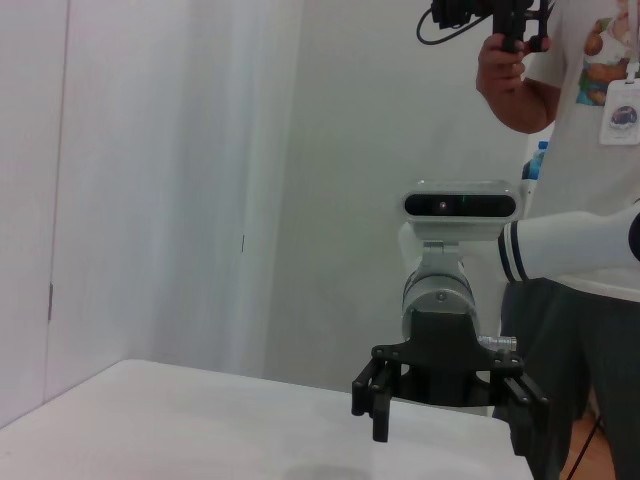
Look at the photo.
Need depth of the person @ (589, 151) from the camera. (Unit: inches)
36.4

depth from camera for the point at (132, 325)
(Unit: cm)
94.1

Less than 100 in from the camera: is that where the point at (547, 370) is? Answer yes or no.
yes

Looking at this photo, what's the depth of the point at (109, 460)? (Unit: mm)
634

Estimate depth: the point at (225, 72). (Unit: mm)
1190

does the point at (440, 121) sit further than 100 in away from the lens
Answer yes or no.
no

